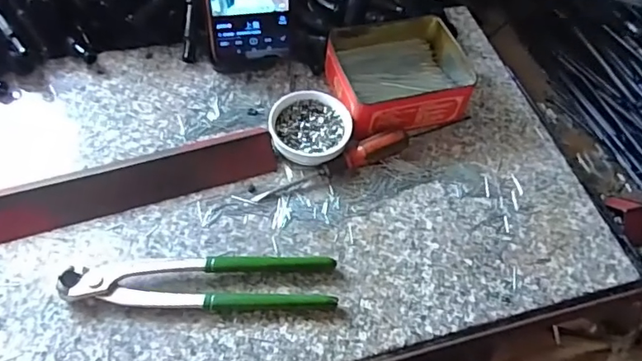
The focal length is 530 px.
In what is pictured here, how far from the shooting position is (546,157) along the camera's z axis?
19.97 inches

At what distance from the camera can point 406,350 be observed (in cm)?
39.9

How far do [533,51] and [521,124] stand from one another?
5.72 inches

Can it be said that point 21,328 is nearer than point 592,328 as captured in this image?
Yes

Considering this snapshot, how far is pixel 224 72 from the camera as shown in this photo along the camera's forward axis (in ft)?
1.750

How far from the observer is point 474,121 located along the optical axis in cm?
52.7

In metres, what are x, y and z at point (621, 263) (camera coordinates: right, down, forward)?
(0.255, 0.070, 0.451)

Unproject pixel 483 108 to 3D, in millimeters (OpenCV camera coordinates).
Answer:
(164, -73, 538)

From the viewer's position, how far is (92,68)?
52.1cm

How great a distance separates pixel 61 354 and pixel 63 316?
28 mm

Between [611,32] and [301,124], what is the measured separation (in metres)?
0.364

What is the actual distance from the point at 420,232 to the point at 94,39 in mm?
375

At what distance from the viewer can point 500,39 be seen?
0.648 metres

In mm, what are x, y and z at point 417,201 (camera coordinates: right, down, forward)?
(84, 18, 466)

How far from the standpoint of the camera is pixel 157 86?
51.8 cm

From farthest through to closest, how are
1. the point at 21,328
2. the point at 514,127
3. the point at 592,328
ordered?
the point at 592,328
the point at 514,127
the point at 21,328

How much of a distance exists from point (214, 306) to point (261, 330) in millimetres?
39

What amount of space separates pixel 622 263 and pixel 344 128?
263mm

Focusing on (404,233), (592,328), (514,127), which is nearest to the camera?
(404,233)

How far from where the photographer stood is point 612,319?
0.845 m

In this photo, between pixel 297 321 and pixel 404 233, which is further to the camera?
pixel 404 233

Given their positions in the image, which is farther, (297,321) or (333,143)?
(333,143)

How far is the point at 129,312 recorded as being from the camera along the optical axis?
391 millimetres
